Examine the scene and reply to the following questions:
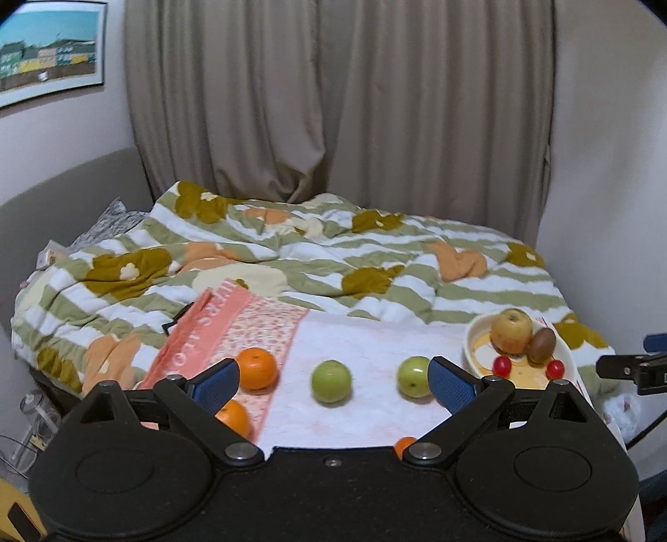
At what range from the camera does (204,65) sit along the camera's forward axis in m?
1.11

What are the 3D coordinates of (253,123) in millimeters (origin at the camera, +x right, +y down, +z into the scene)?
(-372, -781, 1266)

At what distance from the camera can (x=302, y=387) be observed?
401 mm

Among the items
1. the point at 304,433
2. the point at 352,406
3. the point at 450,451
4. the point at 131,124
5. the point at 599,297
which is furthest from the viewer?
the point at 131,124

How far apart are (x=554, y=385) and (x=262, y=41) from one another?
1543mm

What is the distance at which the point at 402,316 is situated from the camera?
76.4 centimetres

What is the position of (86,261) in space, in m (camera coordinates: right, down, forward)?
(-0.824, -0.100, 0.792)

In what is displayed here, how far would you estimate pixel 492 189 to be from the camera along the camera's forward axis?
1396 mm

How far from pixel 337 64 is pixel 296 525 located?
1546 millimetres

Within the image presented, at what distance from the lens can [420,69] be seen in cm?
111.9

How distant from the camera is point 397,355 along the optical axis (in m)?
0.45

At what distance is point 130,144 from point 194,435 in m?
1.88

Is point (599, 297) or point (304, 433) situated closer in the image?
point (304, 433)

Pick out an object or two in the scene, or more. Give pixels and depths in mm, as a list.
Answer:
- green fruit (332,380): 365 mm
- plate (475,334): 463 mm

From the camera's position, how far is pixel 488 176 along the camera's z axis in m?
1.36

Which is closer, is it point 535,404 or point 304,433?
point 535,404

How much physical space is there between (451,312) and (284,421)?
64.0 centimetres

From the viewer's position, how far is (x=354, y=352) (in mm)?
457
